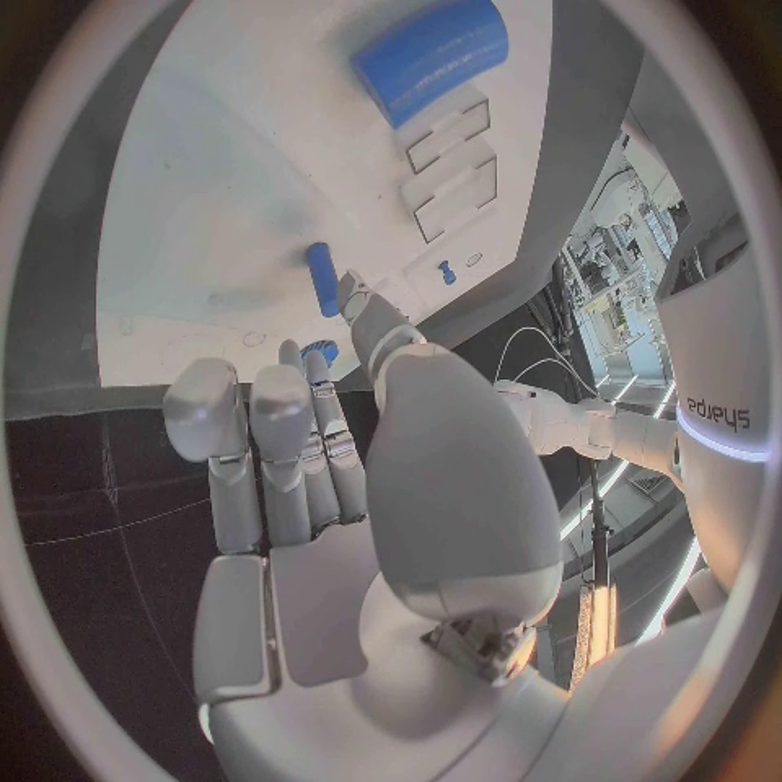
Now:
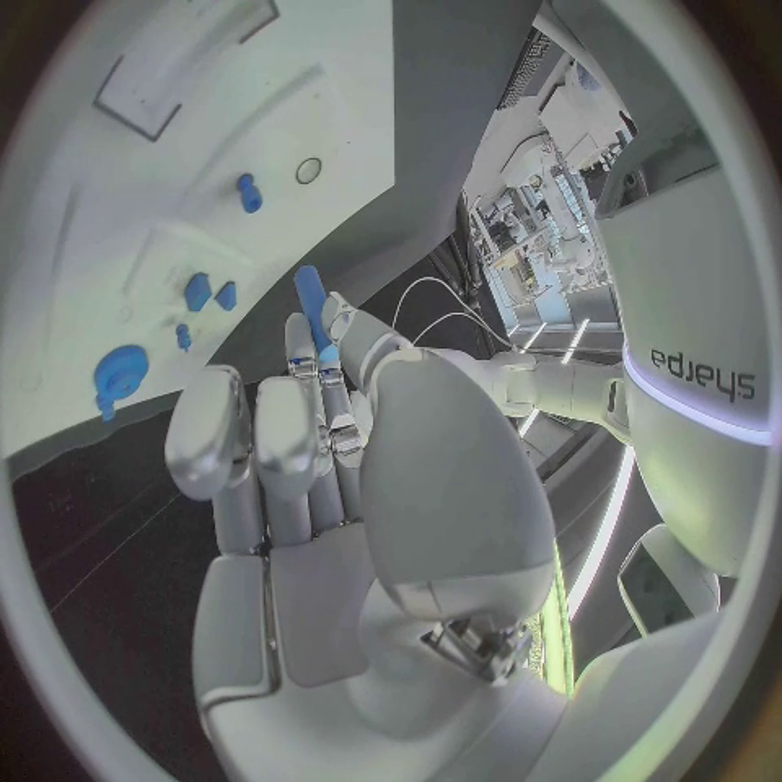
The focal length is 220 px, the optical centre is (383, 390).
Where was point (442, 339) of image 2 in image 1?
[536, 383]
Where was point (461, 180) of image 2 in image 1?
[559, 248]
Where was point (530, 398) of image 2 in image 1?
[608, 442]
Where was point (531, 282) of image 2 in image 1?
[623, 329]
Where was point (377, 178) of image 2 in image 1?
[505, 257]
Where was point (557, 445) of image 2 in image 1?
[636, 515]
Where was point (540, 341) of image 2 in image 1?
[629, 395]
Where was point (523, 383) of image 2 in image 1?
[604, 428]
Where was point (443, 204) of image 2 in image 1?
[544, 263]
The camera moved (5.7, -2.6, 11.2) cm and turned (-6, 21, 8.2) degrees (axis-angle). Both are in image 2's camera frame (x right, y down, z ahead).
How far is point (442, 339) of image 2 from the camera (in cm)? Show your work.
In image 1: (536, 383)
Lens distortion: too large to triangulate
Depth by eye ≈ 70.7 cm
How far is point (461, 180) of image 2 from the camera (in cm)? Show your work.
In image 1: (559, 248)
Lens distortion: too large to triangulate
Depth by eye ≈ 30.7 cm
